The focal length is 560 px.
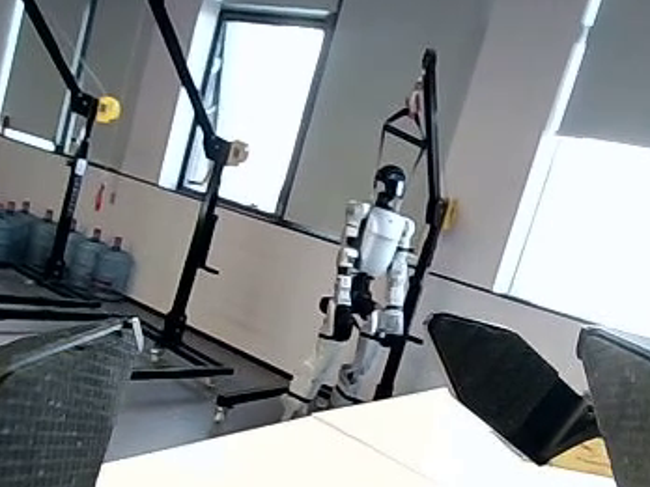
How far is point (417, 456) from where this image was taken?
0.774 meters

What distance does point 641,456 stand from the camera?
7.4 centimetres

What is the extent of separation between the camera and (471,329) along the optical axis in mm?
189

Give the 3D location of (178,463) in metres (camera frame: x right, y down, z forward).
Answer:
(-0.151, 0.229, 0.586)

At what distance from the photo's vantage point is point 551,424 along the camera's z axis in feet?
0.605

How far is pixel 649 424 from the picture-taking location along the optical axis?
0.236 feet

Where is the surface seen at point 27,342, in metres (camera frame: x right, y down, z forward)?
(-0.040, 0.014, 0.080)

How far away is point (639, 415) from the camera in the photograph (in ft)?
0.246

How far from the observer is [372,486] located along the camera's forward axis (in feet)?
2.144

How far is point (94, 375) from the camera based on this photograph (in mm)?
86

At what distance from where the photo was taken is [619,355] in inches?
3.22

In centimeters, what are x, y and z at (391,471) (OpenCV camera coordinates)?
(8.5, 29.4, 70.3)
